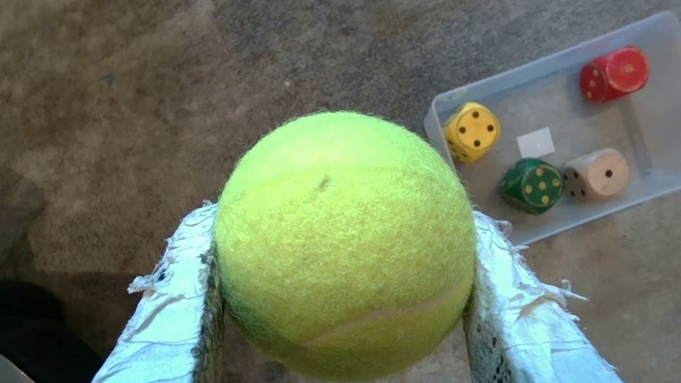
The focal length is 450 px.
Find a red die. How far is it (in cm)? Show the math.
Location: (616, 73)
Endpoints: (606, 54), (622, 96)
Apparent size = √((622 − 606)² + (96 − 54)²) = 45 px
Real size ≈ 5.0 cm
Depth = focal length × real size / apparent size = 450 × 5.0 / 45 = 50.0 cm
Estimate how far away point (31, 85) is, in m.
0.540
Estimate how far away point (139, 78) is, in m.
0.540
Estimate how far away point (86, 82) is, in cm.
54.0
